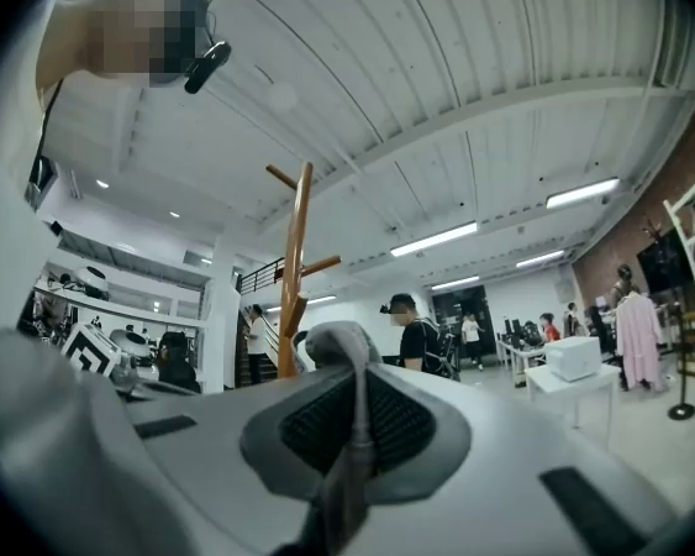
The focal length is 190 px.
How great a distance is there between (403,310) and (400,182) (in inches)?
54.48

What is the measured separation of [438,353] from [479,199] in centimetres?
210.1

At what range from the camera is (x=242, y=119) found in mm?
1101

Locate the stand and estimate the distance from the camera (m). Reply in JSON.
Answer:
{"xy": [294, 272], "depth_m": 0.321}

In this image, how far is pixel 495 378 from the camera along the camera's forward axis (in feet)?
9.686

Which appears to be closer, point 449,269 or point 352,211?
point 352,211

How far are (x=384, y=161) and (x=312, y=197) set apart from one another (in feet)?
2.595

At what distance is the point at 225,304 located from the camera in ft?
6.118

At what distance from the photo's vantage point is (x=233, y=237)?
2120 mm

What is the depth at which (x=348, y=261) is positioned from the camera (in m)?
3.717

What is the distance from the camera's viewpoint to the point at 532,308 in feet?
11.051

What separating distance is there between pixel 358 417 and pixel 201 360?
2.172 meters

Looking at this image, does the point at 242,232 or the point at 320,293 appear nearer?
the point at 242,232

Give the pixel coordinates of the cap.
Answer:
(351, 360)

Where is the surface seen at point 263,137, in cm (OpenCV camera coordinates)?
(-73.5, -117.3, 128.9)

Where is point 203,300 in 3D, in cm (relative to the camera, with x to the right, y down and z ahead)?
(-153.3, 25.2, 173.2)

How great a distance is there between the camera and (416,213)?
230.6cm

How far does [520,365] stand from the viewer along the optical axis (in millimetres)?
2358

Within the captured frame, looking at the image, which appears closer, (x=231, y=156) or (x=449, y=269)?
(x=231, y=156)
